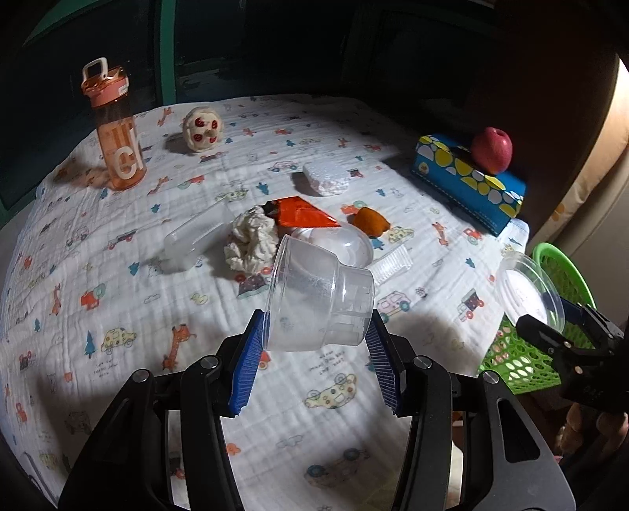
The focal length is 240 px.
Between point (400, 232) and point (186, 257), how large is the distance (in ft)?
0.892

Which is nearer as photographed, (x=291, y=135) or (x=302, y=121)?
(x=291, y=135)

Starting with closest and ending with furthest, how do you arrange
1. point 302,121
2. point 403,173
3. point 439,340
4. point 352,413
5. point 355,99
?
point 352,413
point 439,340
point 403,173
point 302,121
point 355,99

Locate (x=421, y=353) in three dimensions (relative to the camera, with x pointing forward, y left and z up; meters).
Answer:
(0.214, -0.105, -0.100)

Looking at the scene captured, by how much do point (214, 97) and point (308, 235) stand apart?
1.797 ft

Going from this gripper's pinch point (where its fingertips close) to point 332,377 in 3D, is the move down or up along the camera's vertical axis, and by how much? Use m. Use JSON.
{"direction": "down", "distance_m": 0.074}

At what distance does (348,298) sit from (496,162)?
0.384 meters

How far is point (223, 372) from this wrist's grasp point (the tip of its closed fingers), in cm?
6.7

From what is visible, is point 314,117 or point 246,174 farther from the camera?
point 314,117

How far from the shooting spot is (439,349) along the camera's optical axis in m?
0.217

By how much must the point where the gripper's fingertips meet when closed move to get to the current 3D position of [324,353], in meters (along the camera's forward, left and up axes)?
(0.078, -0.007, -0.056)

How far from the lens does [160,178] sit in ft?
1.109

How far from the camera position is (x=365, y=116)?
0.644m

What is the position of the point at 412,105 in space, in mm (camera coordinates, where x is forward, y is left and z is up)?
(629, -308, 476)

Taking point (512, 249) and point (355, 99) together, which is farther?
point (355, 99)

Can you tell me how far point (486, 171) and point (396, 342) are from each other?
0.400 meters

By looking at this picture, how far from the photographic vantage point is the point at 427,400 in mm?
57

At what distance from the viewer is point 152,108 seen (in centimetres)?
41.1

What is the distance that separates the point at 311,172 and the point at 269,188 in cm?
6.7

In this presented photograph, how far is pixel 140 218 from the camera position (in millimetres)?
278

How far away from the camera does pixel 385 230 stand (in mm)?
314

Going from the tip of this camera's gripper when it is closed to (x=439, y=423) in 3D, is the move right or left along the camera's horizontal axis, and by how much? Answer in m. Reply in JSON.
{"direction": "right", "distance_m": 0.034}

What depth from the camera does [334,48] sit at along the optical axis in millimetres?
586

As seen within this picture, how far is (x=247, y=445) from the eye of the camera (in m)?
0.144

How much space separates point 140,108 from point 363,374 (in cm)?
68.8

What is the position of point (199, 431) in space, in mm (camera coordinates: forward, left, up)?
(45, 30, -46)

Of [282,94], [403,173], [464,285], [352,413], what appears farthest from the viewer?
[282,94]
